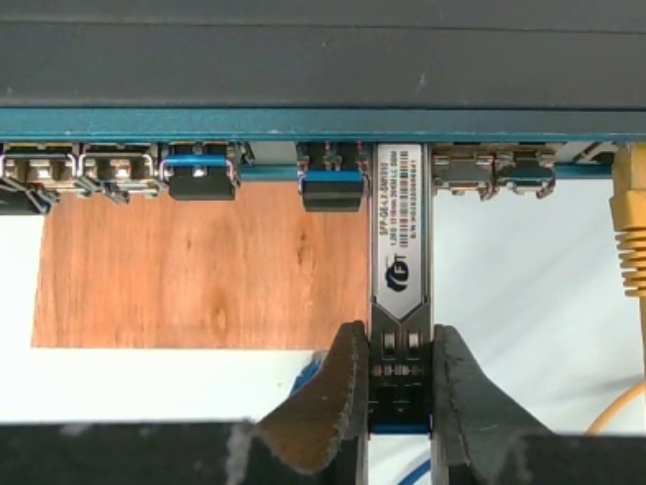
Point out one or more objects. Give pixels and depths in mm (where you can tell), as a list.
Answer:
- plug (398,240): 131 mm
- wooden board (189,263)

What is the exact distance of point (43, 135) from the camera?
0.122 m

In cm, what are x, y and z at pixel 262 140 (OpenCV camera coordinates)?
(-1.1, -1.9, 12.3)

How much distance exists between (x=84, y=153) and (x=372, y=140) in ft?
0.177

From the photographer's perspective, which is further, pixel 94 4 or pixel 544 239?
pixel 544 239

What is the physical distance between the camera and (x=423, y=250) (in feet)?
0.430

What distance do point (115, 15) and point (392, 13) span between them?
0.050 metres

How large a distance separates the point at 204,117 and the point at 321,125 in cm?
2.1

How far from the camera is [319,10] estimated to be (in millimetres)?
119

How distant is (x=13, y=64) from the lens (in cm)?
12.1

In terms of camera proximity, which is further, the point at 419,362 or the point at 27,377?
the point at 27,377

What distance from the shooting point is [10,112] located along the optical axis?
0.398 feet

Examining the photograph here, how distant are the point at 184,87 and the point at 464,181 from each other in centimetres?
5.8

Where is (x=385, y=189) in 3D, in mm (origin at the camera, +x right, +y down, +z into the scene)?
(13, -11, 129)

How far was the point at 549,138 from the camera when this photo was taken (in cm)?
11.9

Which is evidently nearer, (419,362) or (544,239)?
(419,362)

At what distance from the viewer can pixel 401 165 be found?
0.128 meters

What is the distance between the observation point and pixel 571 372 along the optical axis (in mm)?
342
